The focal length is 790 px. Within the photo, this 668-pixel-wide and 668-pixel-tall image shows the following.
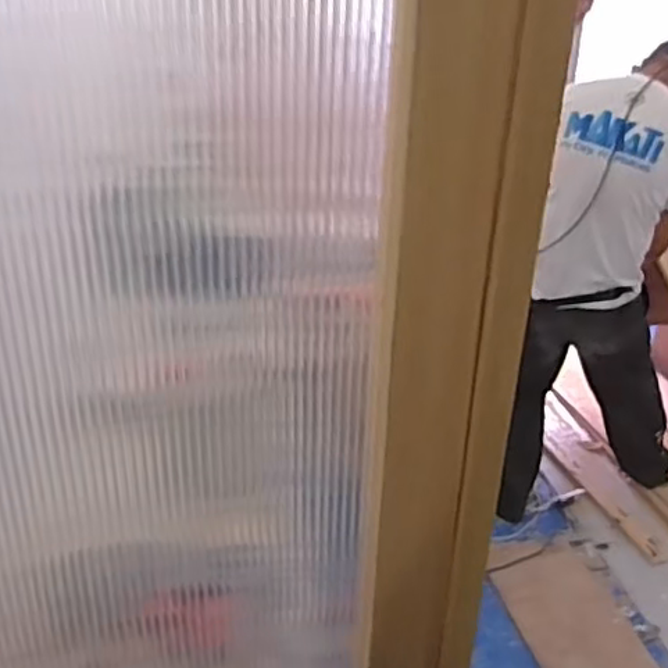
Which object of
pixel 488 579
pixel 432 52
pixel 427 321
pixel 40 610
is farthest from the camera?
pixel 488 579

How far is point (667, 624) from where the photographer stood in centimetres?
233.0

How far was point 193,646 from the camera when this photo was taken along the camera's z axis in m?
0.954

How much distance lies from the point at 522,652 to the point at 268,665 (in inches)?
56.82

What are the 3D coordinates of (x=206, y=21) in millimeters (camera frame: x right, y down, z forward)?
(-223, -548, 1463)

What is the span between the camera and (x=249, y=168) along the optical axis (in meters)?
1.560

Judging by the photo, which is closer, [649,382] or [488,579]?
[488,579]

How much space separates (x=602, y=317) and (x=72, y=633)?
6.328 feet

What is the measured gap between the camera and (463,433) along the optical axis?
465mm

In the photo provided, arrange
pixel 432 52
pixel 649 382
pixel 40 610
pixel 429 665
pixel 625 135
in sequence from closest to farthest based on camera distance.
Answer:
1. pixel 432 52
2. pixel 429 665
3. pixel 40 610
4. pixel 625 135
5. pixel 649 382

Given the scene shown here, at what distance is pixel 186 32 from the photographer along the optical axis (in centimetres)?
146.3

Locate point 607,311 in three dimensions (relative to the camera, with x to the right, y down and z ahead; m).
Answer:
(0.845, -0.063, 2.405)

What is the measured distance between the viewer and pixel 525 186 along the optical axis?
0.403 meters

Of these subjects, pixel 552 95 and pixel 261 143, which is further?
pixel 261 143

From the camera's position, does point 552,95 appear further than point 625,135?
No

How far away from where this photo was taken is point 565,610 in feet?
7.446

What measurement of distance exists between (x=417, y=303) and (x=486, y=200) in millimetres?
64

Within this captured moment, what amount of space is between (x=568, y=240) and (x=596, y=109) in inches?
14.51

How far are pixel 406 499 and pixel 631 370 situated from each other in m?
2.300

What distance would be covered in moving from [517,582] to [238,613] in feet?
5.252

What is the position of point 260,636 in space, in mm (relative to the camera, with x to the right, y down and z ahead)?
(-94, 389, 989)

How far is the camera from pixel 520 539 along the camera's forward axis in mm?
2752

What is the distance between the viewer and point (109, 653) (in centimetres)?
93.5
